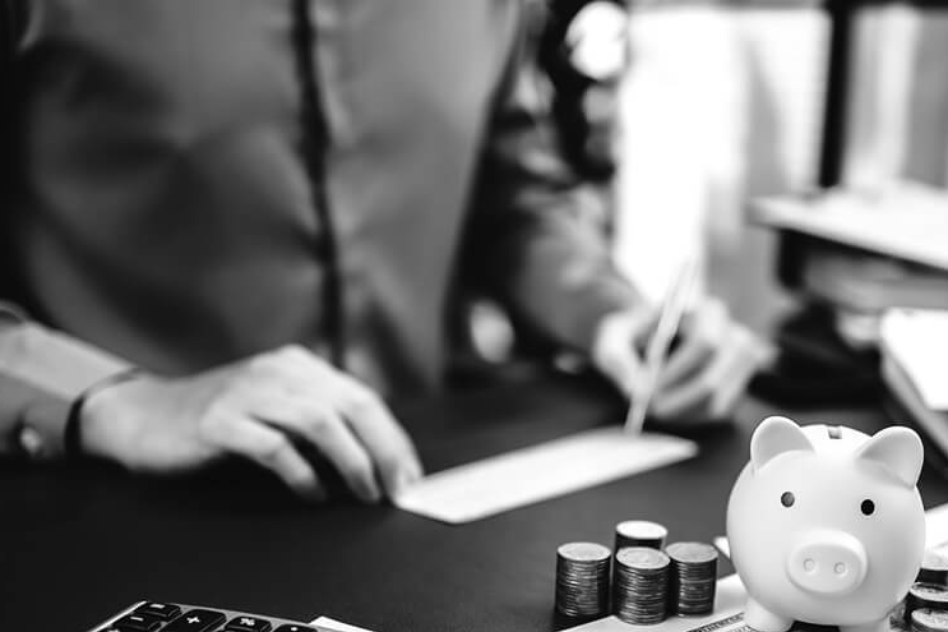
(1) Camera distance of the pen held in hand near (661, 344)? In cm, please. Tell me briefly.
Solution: Approximately 90.4 centimeters.
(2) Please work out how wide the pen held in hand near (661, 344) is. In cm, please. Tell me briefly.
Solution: Close to 1.2 centimeters.
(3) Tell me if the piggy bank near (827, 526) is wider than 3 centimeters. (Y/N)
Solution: Y
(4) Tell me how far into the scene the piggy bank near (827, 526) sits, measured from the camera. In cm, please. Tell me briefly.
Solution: I'd say 60.7 centimeters.
